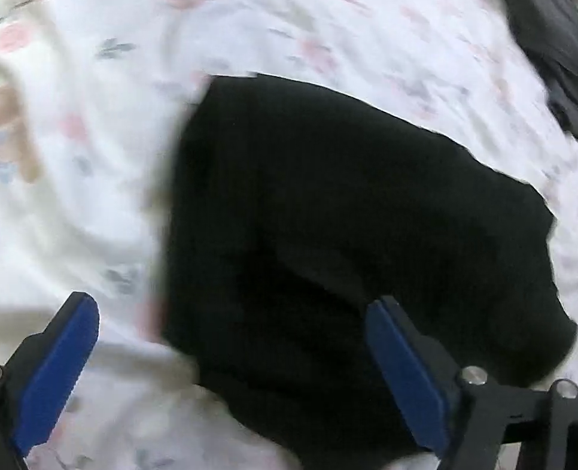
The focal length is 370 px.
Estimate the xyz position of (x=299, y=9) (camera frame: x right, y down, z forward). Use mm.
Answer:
(13, -157, 225)

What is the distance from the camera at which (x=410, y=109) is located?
0.818 feet

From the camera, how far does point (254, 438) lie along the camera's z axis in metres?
0.15

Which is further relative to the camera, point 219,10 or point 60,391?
point 219,10

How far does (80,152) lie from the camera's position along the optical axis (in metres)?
0.14

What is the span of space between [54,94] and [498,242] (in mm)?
233

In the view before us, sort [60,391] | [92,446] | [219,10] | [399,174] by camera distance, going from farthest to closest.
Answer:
1. [219,10]
2. [399,174]
3. [92,446]
4. [60,391]

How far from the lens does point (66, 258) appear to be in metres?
0.13

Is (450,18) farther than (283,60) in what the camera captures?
Yes

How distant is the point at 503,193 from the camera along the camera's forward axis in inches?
7.77

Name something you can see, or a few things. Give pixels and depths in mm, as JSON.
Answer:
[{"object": "floral bedsheet", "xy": [120, 12], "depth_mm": 161}]

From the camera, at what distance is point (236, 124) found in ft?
0.50

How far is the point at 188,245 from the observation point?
14.4cm

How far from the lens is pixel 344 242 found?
153 millimetres

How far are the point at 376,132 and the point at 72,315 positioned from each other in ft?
0.47

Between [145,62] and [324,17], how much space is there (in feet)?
0.46

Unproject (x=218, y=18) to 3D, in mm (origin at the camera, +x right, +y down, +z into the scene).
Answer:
(-39, -130, 192)

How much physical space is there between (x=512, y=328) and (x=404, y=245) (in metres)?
0.09
